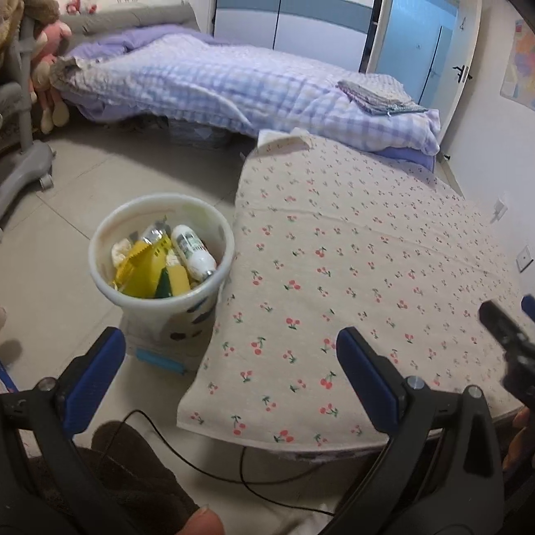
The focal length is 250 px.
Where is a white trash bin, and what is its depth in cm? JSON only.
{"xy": [105, 264], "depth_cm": 31.2}
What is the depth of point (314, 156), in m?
0.461
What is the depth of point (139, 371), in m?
0.481
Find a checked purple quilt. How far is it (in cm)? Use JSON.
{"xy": [240, 87], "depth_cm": 60.6}
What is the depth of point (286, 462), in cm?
39.4
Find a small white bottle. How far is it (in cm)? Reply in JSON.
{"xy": [193, 249], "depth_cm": 33.7}
